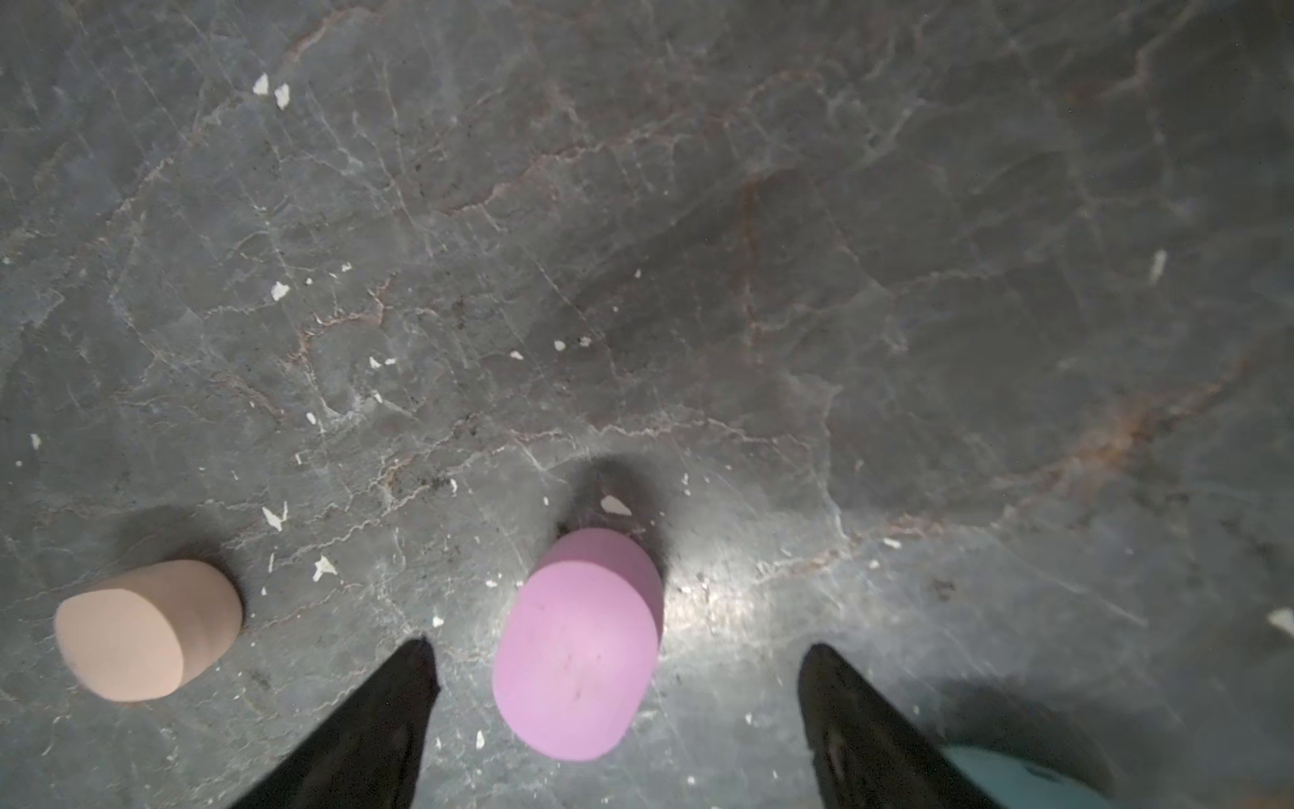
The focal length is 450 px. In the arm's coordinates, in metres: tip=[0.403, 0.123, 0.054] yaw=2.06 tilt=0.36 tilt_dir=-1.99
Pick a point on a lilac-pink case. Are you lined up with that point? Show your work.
Lilac-pink case: pixel (577, 645)
Going straight down, the gripper lands at: (631, 609)
Error right in the image ≈ -0.014 m
Error up in the image ≈ -0.011 m
Image right, in the arm's axes = (cos(yaw), sin(yaw)) = (cos(2.06), sin(2.06)) = (-0.470, 0.883)
Image up, in the arm's axes = (-sin(yaw), cos(yaw)) = (-0.883, -0.470)
Move = error right · image right + error up · image up = -0.014 · (-0.470, 0.883) + (-0.011) · (-0.883, -0.470) = (0.016, -0.007) m
Target = tip + move = (0.403, 0.123) + (0.016, -0.007) = (0.419, 0.116) m
Distance to move = √(0.016² + (-0.007)²) = 0.017 m
Lined up (within 0.02 m)? 0.017 < 0.02, so yes
